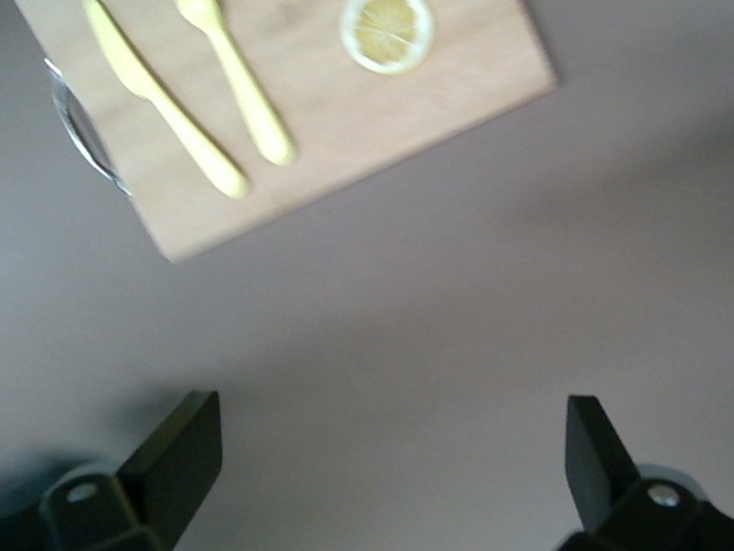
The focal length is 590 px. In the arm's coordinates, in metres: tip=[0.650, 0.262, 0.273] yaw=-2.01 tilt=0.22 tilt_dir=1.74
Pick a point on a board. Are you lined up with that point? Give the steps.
Board: at (290, 37)
Going straight down, the gripper lands at: (488, 185)
Gap right in the image ~ -0.136 m
Gap up in the image ~ 0.104 m
Image right, in the arm's axes = (cos(yaw), sin(yaw)) = (cos(-2.01), sin(-2.01)) = (-0.425, -0.905)
Image up, in the arm's axes = (-sin(yaw), cos(yaw)) = (0.905, -0.425)
Move = gap right * image right + gap up * image up = -0.136 * (-0.425, -0.905) + 0.104 * (0.905, -0.425) = (0.152, 0.079) m
Target = tip + move = (0.650, 0.262) + (0.152, 0.079) = (0.802, 0.341) m
Length of the move = sqrt(0.152**2 + 0.079**2) = 0.171 m
Lined up (within 0.02 m)? 0.171 >= 0.02, so no
